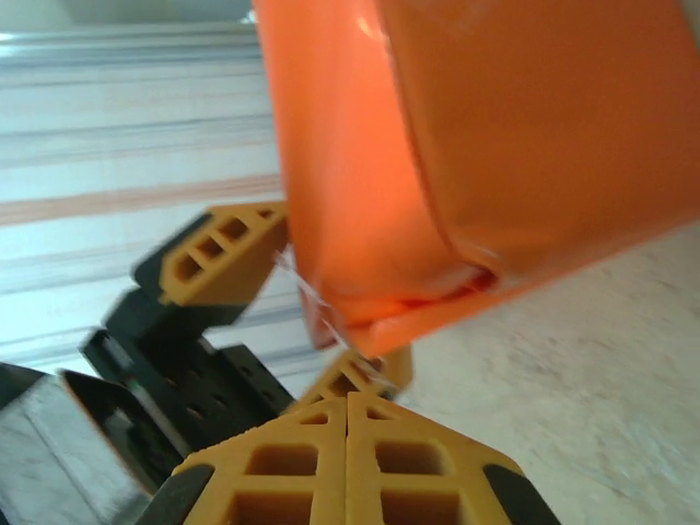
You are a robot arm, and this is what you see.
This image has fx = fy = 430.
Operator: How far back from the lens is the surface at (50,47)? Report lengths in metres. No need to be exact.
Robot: 0.65 m
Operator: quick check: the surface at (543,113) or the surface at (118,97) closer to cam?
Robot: The surface at (543,113)
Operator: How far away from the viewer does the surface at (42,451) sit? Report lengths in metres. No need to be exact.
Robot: 0.09 m
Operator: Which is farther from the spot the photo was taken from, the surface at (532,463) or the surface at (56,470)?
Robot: The surface at (532,463)
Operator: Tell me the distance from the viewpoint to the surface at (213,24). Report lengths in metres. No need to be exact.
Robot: 0.70 m
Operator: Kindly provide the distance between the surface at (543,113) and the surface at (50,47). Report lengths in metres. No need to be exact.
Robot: 0.82 m
